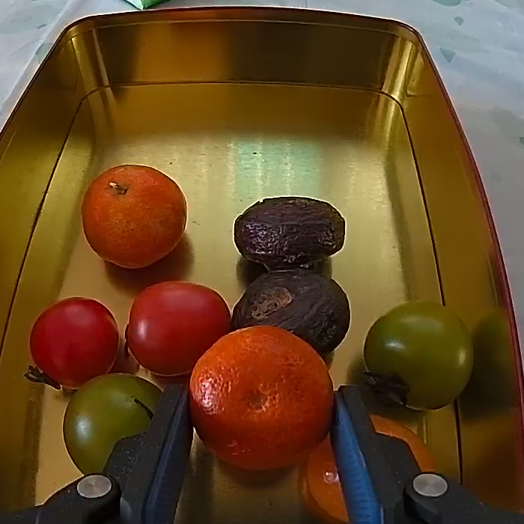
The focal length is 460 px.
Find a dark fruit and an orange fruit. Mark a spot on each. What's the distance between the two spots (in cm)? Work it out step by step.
Dark fruit: at (307, 303), depth ≈ 14.3 cm
Orange fruit: at (261, 391), depth ≈ 10.8 cm
Offset across the image ≈ 2.4 cm
Depth offset = 14.3 - 10.8 = 3.5 cm
Total distance = √(offset across the image² + depth offset²) = √(2.4² + 3.5²) = 4.2 cm
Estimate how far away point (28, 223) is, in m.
0.184
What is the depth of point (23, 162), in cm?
17.2
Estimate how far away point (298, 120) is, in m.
0.224
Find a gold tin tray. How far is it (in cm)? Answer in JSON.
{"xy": [248, 104], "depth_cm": 22.8}
